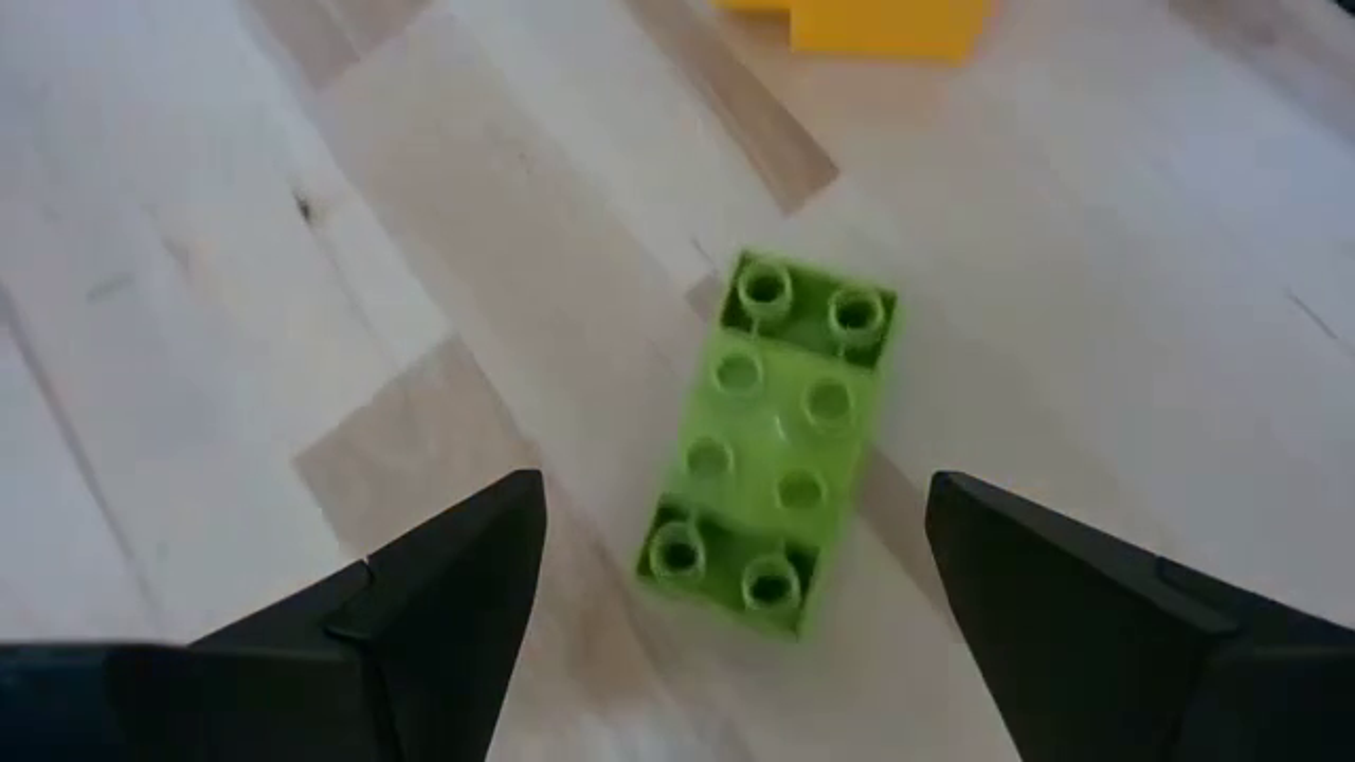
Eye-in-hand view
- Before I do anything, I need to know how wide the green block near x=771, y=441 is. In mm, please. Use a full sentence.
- The span of the green block near x=771, y=441 from edge to edge is 32 millimetres.
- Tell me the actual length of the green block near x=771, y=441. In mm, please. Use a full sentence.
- In real life, the green block near x=771, y=441 is about 62 millimetres long.
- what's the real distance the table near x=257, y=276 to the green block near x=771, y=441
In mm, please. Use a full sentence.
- The green block near x=771, y=441 lies at a distance from the table near x=257, y=276 of about 129 millimetres.
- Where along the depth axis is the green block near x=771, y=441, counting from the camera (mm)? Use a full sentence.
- Measured from the camera, the green block near x=771, y=441 is 121 millimetres away.
